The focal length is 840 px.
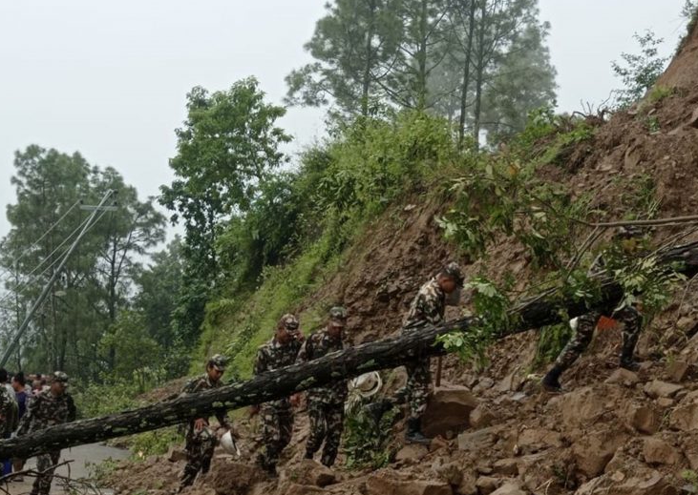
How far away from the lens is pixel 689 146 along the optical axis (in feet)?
35.5

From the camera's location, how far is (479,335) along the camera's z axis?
6.36m

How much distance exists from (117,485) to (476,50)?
26.1m

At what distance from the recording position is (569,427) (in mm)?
7055

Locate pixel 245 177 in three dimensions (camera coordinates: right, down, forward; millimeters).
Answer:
(-3056, -2069, 25323)

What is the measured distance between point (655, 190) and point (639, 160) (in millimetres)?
1020

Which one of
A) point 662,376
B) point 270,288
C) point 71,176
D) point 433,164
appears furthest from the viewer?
point 71,176

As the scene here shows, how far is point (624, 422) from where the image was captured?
6.62 m

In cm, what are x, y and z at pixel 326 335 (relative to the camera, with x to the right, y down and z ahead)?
(-23, 91, 871)

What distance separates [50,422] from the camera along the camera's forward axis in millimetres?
10413

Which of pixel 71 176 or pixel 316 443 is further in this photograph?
pixel 71 176

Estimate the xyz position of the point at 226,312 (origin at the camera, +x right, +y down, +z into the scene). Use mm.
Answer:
(-3151, 1681, 21950)

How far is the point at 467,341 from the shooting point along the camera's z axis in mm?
6299

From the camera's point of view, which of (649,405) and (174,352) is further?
(174,352)

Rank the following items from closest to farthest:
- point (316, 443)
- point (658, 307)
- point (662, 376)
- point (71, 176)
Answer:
point (658, 307) → point (662, 376) → point (316, 443) → point (71, 176)

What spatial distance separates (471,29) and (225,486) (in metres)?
27.2

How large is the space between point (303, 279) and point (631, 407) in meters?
10.5

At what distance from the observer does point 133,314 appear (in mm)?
35187

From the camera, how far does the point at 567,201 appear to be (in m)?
11.6

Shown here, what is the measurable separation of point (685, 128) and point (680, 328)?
13.5 feet

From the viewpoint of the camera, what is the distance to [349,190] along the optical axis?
16631 millimetres

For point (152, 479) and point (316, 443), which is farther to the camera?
point (152, 479)

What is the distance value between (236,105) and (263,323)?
33.4 ft
